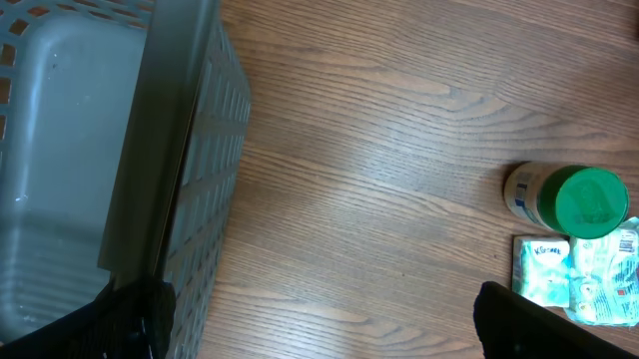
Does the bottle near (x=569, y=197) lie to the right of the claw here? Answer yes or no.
yes
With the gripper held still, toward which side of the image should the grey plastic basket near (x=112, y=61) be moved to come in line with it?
right
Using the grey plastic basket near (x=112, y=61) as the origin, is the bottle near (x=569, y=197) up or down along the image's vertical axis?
down
